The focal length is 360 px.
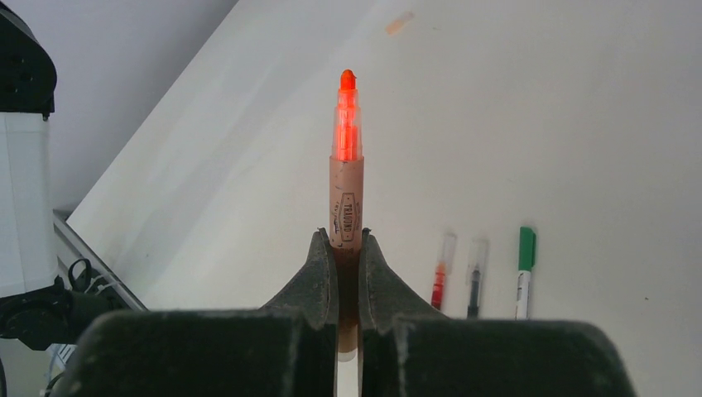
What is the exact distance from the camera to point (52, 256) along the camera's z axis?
0.364 meters

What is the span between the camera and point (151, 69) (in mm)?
698

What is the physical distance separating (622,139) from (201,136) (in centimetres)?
56.3

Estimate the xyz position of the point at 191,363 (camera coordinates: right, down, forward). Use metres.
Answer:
(-0.014, 0.015, 0.031)

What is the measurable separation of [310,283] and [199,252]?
43.7cm

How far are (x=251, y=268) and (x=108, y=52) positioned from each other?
506mm

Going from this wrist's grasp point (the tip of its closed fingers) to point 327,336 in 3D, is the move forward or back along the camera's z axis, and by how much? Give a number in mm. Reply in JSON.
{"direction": "back", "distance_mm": 107}

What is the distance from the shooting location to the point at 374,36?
1.743 feet

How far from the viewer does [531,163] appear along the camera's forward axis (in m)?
0.365

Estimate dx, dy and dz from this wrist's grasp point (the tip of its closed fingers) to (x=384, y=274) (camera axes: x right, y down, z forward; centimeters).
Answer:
(1.0, 0.4, -5.2)

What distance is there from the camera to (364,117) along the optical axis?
471 mm

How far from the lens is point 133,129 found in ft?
2.334

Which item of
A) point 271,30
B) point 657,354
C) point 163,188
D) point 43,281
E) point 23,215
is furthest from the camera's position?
point 271,30

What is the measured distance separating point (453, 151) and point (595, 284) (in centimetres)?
18.7

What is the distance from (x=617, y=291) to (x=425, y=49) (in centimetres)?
36.1

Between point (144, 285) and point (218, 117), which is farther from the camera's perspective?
point (218, 117)

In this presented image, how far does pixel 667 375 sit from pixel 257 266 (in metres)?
0.393

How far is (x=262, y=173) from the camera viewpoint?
497 mm

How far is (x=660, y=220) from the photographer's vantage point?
303mm

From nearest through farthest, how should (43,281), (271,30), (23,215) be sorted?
(23,215)
(43,281)
(271,30)

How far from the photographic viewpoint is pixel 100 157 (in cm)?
68.3

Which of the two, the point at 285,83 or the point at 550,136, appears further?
the point at 285,83

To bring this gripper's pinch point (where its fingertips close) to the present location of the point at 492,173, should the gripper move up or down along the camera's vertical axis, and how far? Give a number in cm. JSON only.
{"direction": "up", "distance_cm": 4.4}

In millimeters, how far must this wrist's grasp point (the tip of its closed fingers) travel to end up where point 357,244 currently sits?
30

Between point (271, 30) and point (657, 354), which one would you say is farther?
point (271, 30)

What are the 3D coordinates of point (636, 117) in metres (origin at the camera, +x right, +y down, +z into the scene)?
(0.277, -0.079, 0.347)

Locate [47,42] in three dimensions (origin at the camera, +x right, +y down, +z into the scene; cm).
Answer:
(-48.9, -25.0, 56.5)
